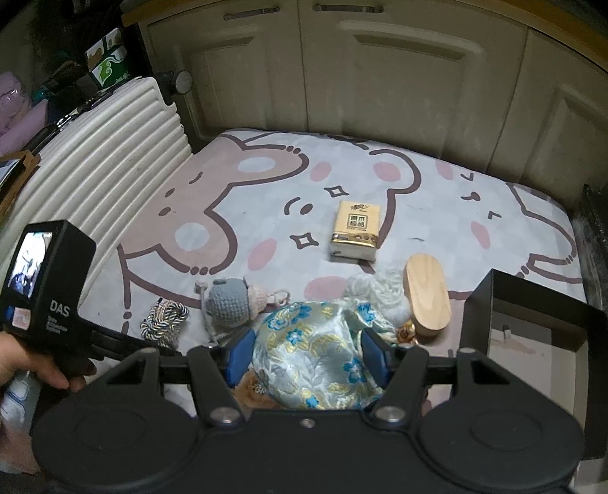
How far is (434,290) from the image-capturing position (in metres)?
0.289

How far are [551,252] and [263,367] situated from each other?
1.526 feet

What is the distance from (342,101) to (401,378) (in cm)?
50.5

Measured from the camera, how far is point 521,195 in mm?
391

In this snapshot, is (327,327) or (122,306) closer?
(327,327)

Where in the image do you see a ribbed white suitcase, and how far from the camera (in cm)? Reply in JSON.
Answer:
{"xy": [106, 152], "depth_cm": 34.0}

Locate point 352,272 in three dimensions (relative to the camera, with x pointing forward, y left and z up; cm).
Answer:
(33.6, -5.2, 0.0)

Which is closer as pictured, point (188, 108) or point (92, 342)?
point (92, 342)

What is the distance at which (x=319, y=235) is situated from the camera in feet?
1.207

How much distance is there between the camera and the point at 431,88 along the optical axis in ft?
1.189

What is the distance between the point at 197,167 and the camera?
1.612ft

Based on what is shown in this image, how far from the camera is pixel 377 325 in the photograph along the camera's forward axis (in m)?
0.141

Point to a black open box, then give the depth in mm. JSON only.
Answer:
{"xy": [532, 323], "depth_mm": 272}

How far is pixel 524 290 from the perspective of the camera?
24.4cm

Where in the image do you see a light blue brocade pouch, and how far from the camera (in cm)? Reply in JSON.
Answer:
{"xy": [312, 342], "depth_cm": 12.9}

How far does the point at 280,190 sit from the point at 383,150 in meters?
0.198

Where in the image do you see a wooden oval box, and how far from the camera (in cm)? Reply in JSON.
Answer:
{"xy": [428, 293], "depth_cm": 28.8}

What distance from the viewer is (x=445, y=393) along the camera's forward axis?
0.233m

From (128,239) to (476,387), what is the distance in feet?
1.653

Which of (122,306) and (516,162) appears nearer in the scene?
(122,306)

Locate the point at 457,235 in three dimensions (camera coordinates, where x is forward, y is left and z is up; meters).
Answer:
(0.356, -0.207, 0.051)
